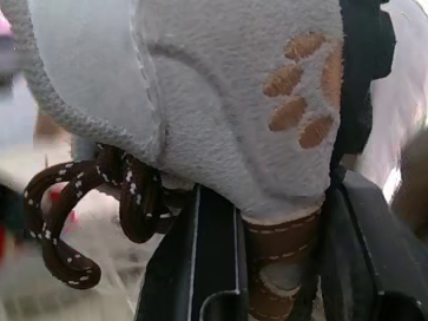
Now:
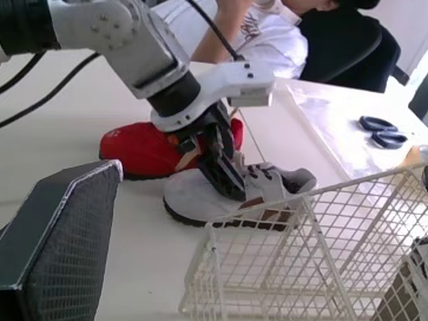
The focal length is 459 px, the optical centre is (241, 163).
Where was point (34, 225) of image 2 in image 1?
on the gripper
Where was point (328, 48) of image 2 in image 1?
hidden
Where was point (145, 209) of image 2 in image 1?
out of view
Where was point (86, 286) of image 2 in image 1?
on the gripper
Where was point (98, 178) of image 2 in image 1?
on the gripper
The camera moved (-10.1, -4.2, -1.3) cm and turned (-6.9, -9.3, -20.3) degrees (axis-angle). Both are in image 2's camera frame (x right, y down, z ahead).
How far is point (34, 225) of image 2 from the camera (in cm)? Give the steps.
In image 1: it moves with the camera, so can't triangulate
Depth ~ 6.8 cm
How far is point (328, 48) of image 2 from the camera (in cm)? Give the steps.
In image 1: hidden, so can't triangulate
Depth ~ 99.5 cm
